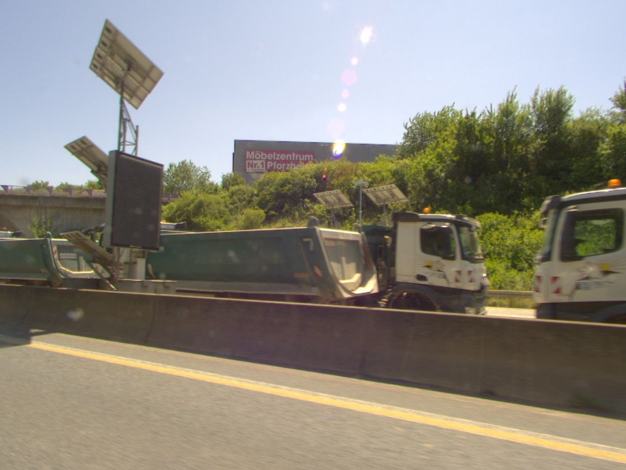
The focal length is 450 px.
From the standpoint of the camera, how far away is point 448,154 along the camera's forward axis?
131ft

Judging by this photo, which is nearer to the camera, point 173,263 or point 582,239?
point 582,239

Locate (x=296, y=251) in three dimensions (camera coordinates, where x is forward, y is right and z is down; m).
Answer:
(10.19, -0.40, 0.35)

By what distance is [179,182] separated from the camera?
67.4m

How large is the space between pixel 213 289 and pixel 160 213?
89.3 inches

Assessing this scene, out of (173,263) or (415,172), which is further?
(415,172)

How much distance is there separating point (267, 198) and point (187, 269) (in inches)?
1300

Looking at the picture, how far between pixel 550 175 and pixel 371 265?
26.3 m

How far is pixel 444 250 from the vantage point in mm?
10959

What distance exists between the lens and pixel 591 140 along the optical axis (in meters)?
31.7

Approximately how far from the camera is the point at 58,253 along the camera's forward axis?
1612 centimetres

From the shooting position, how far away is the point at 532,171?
32.6 m

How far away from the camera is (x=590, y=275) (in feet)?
25.0

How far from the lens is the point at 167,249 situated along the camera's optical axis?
493 inches

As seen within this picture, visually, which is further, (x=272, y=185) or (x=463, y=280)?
(x=272, y=185)

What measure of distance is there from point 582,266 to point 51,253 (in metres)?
16.1

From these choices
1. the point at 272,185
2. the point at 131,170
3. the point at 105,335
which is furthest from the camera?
the point at 272,185

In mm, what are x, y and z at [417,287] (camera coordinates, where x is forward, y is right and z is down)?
(11509, 2680, 1286)

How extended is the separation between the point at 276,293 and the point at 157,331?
3470 millimetres

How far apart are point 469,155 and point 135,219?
30.1m

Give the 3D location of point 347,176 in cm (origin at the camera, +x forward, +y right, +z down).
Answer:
(4126, 310, -515)

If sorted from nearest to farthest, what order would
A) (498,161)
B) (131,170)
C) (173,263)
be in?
(131,170) < (173,263) < (498,161)

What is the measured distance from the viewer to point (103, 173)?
11.1m
